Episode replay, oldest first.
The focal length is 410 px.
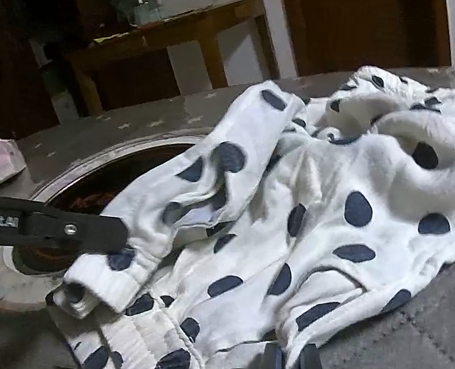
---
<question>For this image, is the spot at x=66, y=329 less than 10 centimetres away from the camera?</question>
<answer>No.</answer>
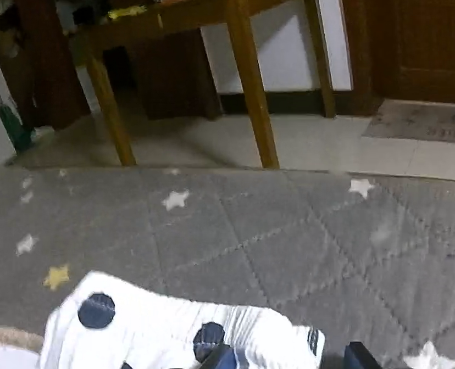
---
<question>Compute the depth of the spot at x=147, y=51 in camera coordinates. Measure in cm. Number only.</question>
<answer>244.7</answer>
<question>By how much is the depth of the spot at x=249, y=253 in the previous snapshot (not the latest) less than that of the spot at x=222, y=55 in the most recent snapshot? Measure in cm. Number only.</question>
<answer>197.5</answer>
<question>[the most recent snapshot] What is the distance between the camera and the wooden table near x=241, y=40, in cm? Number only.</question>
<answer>125.6</answer>
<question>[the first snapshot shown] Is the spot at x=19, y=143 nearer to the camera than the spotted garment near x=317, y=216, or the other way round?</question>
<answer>spotted garment near x=317, y=216</answer>
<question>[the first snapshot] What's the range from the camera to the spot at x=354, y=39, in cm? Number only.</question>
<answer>223.5</answer>
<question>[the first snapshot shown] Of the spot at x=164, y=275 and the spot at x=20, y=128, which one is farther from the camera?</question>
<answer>spot at x=20, y=128</answer>
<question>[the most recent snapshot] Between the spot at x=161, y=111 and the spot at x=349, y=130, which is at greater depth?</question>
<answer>spot at x=161, y=111</answer>
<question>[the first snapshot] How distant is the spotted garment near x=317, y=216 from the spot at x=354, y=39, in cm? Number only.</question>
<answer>229.5</answer>
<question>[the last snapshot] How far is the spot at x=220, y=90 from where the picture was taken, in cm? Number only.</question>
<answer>234.0</answer>
